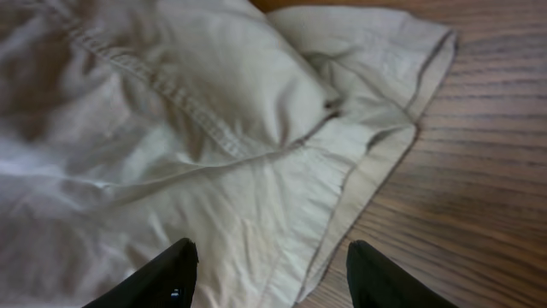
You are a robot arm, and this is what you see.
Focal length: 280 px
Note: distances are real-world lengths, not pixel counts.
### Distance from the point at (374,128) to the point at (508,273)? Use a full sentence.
From the point at (508,273) to the point at (374,128) it is 0.124 m.

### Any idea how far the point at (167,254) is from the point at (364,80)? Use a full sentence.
The distance from the point at (167,254) to the point at (364,80) is 0.195 m.

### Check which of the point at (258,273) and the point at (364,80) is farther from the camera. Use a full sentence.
Of the point at (258,273) and the point at (364,80), the one with the larger depth is the point at (258,273).

